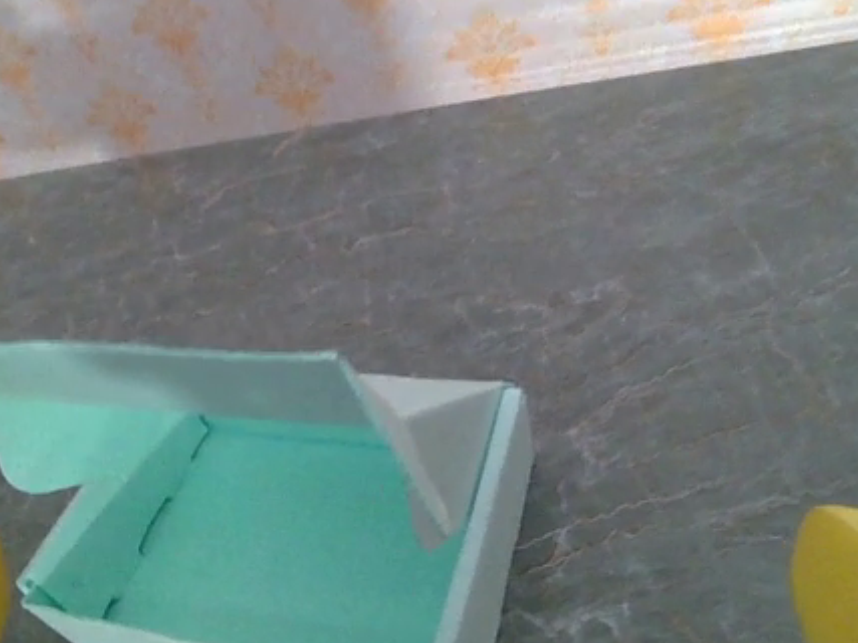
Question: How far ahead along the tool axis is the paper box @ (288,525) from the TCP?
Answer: I'd say 15.2 cm.

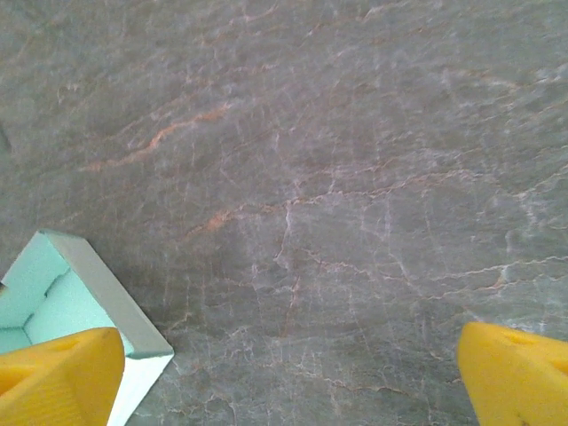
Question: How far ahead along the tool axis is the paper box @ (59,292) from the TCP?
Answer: I'd say 18.0 cm.

